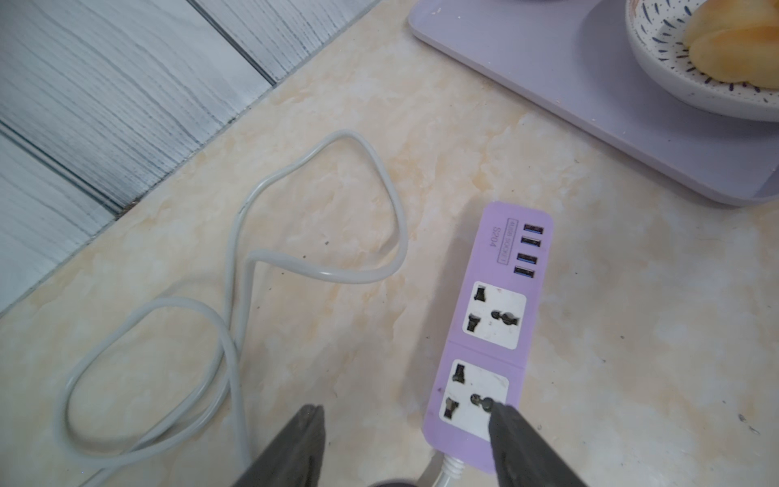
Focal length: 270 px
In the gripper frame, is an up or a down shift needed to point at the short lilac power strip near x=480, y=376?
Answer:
down
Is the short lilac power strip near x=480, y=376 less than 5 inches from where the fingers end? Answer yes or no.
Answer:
yes
